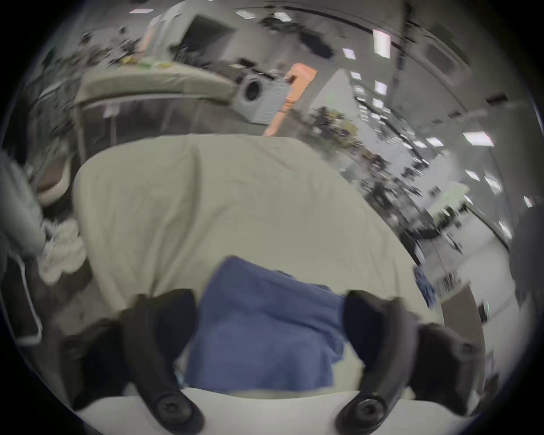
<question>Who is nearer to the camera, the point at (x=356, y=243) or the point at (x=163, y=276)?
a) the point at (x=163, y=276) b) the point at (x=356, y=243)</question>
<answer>a) the point at (x=163, y=276)</answer>
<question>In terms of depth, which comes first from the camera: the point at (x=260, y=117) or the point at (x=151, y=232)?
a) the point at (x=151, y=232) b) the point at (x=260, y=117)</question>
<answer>a) the point at (x=151, y=232)</answer>
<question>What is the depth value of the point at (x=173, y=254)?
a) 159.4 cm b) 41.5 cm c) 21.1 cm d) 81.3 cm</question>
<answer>c) 21.1 cm</answer>
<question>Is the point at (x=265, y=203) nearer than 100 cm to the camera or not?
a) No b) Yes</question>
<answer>b) Yes</answer>
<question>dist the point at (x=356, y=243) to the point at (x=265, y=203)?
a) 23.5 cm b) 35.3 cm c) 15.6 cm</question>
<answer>b) 35.3 cm</answer>
